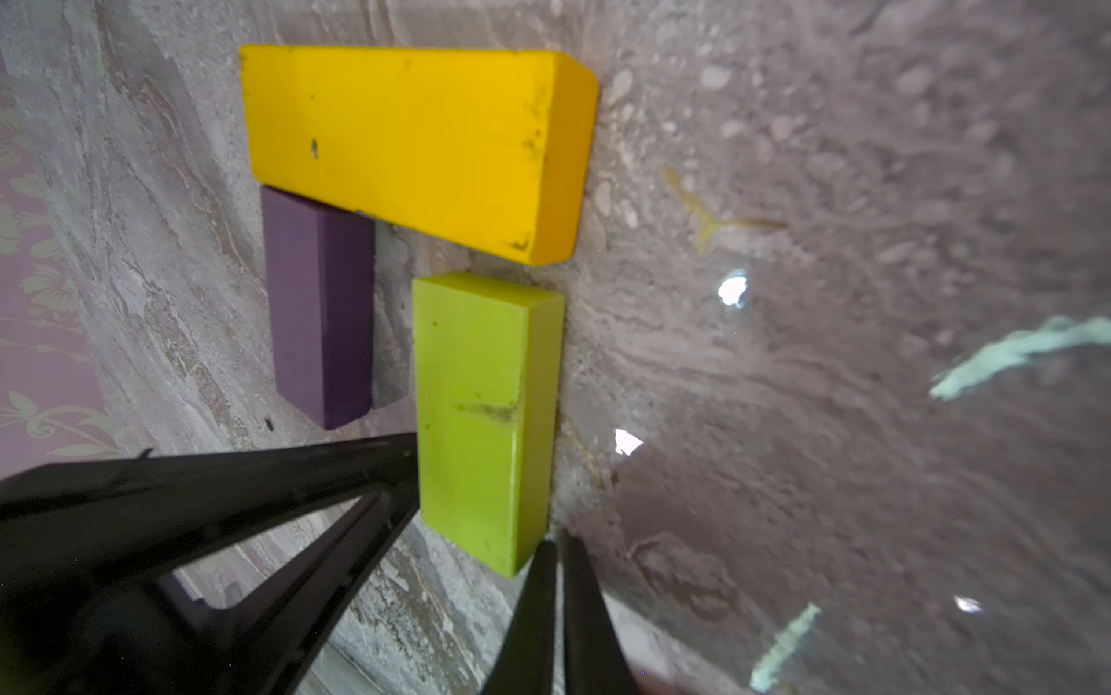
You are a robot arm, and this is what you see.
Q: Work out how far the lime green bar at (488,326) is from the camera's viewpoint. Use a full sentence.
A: The z-distance from the camera to the lime green bar at (488,326) is 7.4 centimetres.
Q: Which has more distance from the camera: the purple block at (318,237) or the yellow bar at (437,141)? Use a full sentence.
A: When the yellow bar at (437,141) and the purple block at (318,237) are compared by camera distance, the farther is the purple block.
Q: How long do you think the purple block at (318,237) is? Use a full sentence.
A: The true length of the purple block at (318,237), not its pixel size, is 6.0 centimetres.
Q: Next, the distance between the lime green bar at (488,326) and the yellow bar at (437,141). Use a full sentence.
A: The yellow bar at (437,141) lies at a distance from the lime green bar at (488,326) of about 3.2 centimetres.
